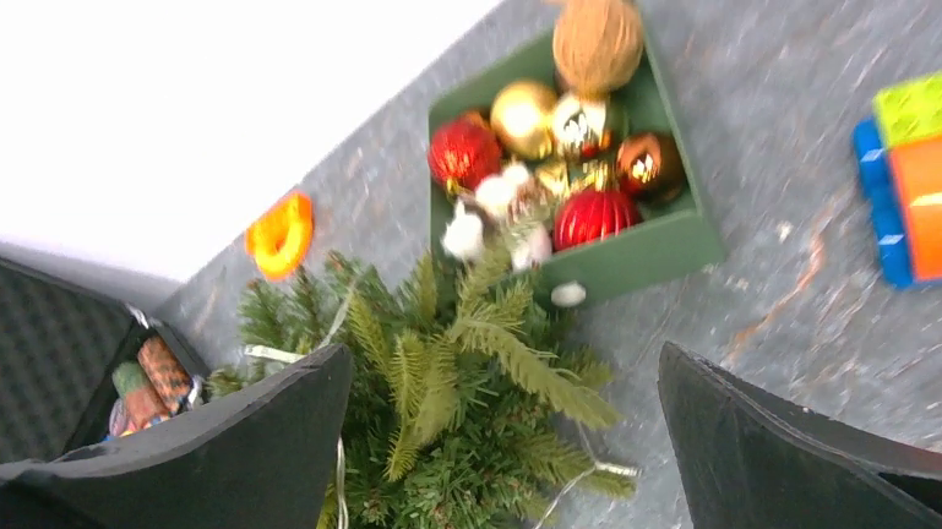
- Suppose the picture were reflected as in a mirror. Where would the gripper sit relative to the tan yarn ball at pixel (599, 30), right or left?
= right
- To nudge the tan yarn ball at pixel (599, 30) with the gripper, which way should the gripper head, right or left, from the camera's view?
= right
